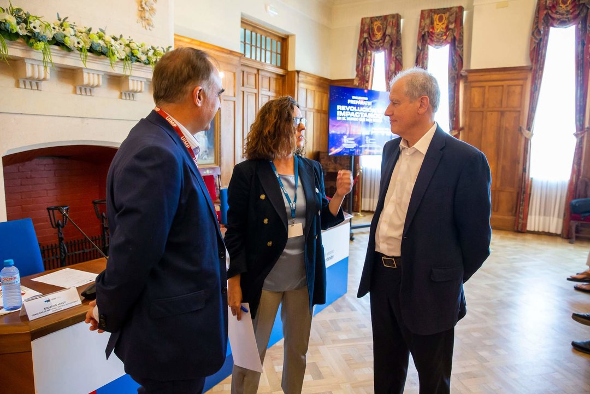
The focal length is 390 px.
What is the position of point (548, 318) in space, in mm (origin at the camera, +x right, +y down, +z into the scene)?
(2218, 1062, 3389)

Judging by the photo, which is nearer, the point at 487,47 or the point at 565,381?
the point at 565,381

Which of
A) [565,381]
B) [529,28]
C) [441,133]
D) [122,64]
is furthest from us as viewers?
[529,28]

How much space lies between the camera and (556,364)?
2.64 m

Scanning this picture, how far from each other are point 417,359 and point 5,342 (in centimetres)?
159

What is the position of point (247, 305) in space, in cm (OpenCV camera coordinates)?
(-20, 47, 168)

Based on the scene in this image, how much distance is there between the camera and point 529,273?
462 cm

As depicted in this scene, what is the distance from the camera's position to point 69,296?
163cm

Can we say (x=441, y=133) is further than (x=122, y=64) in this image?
No

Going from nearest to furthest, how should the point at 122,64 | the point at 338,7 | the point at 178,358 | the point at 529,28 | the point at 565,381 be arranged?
the point at 178,358 → the point at 565,381 → the point at 122,64 → the point at 529,28 → the point at 338,7

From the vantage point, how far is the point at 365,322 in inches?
129

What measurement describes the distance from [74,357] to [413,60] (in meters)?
7.75

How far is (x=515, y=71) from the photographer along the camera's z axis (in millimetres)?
6695

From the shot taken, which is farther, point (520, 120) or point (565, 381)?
point (520, 120)

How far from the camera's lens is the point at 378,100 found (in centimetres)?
666

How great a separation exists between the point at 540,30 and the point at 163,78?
7.30 metres

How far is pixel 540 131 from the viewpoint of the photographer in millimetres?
6629

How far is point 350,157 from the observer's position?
23.8 feet

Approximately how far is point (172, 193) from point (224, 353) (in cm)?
53

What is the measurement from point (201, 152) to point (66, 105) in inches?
103

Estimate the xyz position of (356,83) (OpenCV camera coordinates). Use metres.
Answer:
(1.30, -2.40, 8.23)

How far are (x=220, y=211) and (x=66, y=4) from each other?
7.25 feet

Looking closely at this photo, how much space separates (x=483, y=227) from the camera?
1.51m
